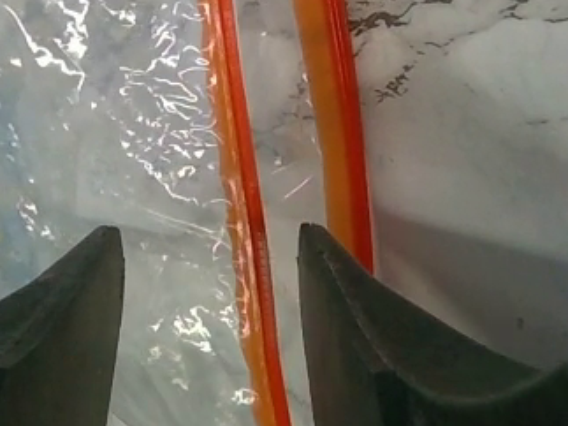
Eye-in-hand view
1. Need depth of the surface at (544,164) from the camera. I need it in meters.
0.116 meters
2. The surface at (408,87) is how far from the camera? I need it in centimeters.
13.7 centimeters
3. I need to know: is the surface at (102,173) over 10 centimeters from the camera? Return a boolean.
True
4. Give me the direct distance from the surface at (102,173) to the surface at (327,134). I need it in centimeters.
12.6 centimeters
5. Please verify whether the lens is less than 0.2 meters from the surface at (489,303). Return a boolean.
True
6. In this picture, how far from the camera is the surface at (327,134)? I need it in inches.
6.0 inches
